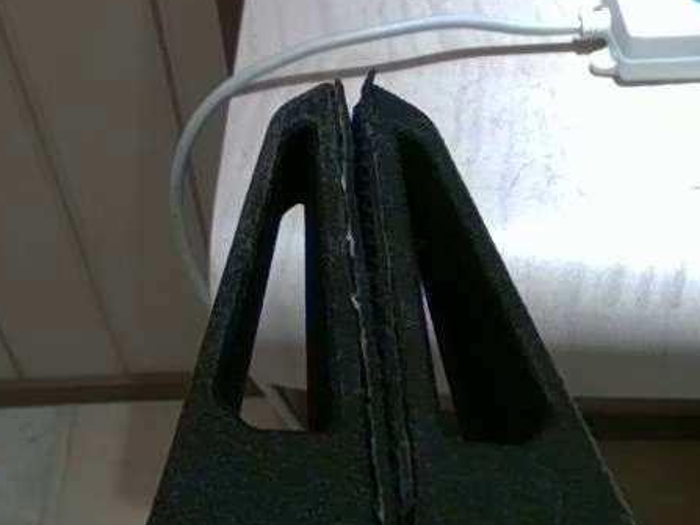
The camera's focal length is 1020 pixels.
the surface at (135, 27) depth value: 0.818 m
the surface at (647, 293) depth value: 0.405 m
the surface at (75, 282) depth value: 1.103 m
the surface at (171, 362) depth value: 1.227 m
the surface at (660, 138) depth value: 0.424 m
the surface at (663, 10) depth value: 0.427 m
